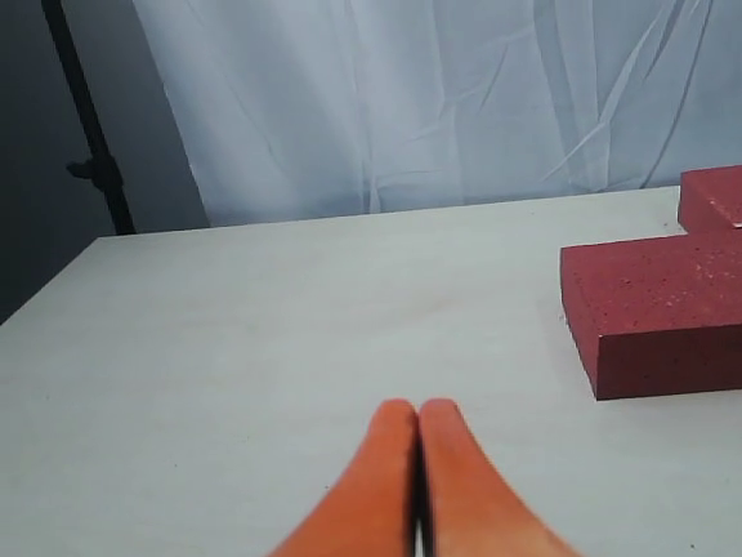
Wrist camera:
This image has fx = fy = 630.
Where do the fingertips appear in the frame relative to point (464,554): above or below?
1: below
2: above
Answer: 2
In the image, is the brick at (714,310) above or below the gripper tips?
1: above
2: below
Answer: 1
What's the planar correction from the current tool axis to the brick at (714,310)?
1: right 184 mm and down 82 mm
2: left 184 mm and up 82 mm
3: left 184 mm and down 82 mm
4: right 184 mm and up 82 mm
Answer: 1
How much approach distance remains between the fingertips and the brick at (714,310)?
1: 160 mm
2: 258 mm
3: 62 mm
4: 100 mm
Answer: 2
